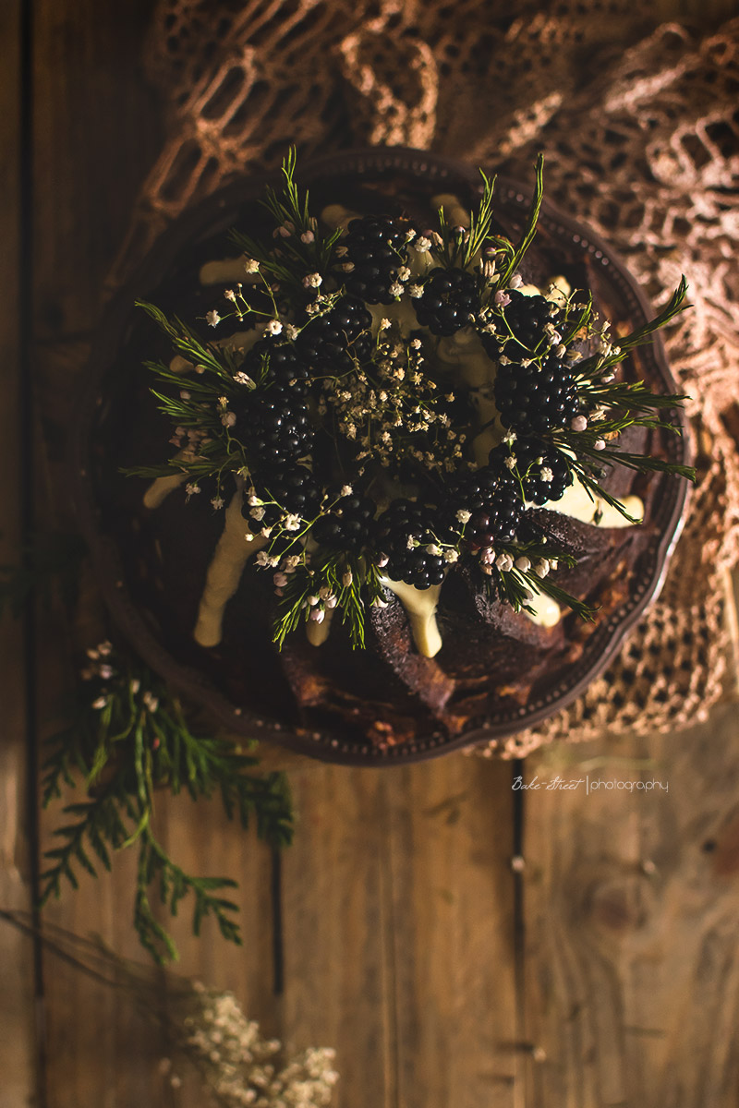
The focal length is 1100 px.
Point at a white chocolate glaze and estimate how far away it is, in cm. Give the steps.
Position in the image: (224, 572)
Opposite edges: (204, 644), (242, 481)
Size in the image = √((242 − 204)² + (644 − 481)²) = 167 px
Actual size ≈ 6.7 cm
Depth = focal length × actual size / size in the image = 1100 × 6.7 / 167 = 44.1 cm
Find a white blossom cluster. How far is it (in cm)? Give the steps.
Position in the image: (394, 409)
Opposite edges: (357, 367), (450, 472)
Size in the image = √((450 − 357)² + (472 − 367)²) = 140 px
Actual size ≈ 5.0 cm
Depth = focal length × actual size / size in the image = 1100 × 5.0 / 140 = 39.3 cm
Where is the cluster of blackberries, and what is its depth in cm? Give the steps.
Position in the image: (531, 366)
Opposite edges: (515, 289), (542, 433)
Size in the image = √((542 − 515)² + (433 − 289)²) = 147 px
Actual size ≈ 5.1 cm
Depth = focal length × actual size / size in the image = 1100 × 5.1 / 147 = 38.2 cm
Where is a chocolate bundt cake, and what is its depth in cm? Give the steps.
Position in the image: (380, 456)
Opposite edges: (140, 647), (620, 266)
Size in the image = √((620 − 140)² + (647 − 266)²) = 613 px
Actual size ≈ 23.3 cm
Depth = focal length × actual size / size in the image = 1100 × 23.3 / 613 = 41.8 cm
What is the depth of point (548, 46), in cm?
59.6
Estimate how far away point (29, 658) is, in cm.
61.5
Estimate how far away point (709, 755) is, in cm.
63.6
